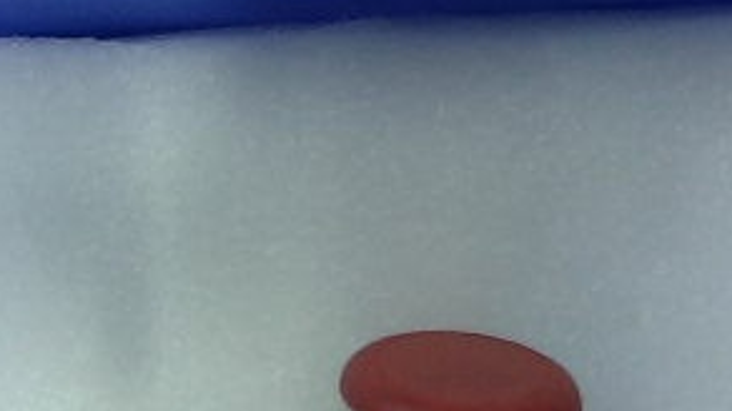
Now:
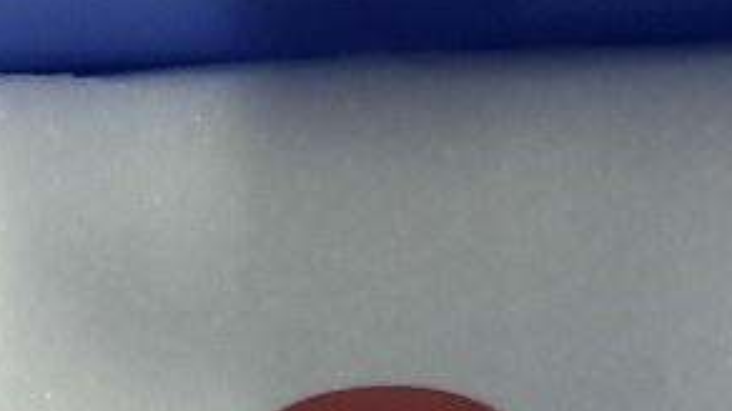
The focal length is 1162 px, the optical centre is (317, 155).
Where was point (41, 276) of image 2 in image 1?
[66, 225]
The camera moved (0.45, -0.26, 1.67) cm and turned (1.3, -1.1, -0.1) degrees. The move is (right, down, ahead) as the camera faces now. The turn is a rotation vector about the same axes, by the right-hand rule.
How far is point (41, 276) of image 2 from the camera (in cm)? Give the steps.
Match in image 1: (66, 225)
Lens distortion: small
With the camera's turn undone = (66, 225) rotated by (-1.3, 1.1, 0.1) degrees = (89, 251)
Shift in x = 89 - 41 = 48 px
Pixels from centre = 89 - 317 = -228 px
Depth = (focal length * move right - pixels from centre * move ahead) / shift = (1162 * 0.45 - (-228) * 1.67) / 48 = (522.9 - (-380.76)) / 48 = 903.66 / 48 = 18.8 cm
